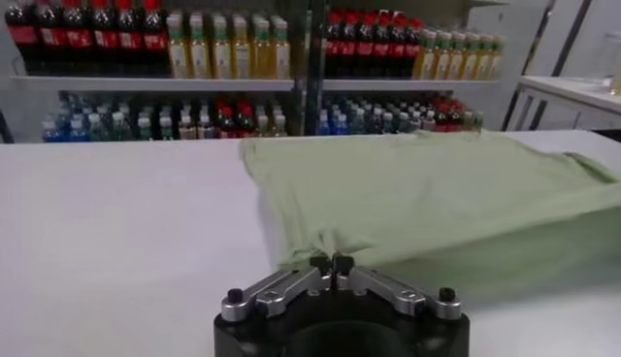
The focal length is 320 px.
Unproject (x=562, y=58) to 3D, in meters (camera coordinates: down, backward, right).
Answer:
(-0.844, -2.167, 1.712)

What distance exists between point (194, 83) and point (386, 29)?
2.337 ft

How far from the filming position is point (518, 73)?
1349 millimetres

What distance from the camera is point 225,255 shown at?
1.056 feet

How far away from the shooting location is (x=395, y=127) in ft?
4.475

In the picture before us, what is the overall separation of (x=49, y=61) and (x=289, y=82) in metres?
0.724

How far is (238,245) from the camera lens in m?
0.336

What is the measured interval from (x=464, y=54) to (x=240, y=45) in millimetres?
898

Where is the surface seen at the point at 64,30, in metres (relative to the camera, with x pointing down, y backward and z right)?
(-0.433, -0.905, -0.714)

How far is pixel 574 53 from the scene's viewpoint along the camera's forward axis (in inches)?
84.02

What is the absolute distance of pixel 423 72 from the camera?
50.84 inches

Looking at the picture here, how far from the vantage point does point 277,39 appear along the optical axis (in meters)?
1.068

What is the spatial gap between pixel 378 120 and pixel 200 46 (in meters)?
0.733

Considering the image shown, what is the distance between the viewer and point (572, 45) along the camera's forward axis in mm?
2108

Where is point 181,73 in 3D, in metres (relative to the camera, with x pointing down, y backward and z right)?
(-0.350, -1.024, -0.425)

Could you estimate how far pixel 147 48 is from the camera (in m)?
0.980

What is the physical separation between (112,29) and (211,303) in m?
1.002
